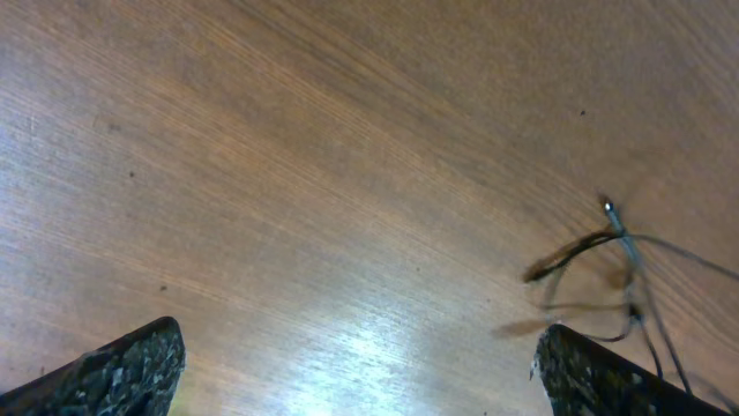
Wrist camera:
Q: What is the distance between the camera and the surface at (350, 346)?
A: Approximately 0.312 m.
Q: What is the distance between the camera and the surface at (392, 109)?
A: Approximately 0.255 m.
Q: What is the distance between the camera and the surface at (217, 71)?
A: Approximately 0.224 m.
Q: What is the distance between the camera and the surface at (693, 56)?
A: Approximately 0.295 m.
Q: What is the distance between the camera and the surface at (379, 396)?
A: Approximately 0.338 m.
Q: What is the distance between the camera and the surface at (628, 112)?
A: Approximately 0.299 m.
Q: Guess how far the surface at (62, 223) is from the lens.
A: Approximately 0.232 m.
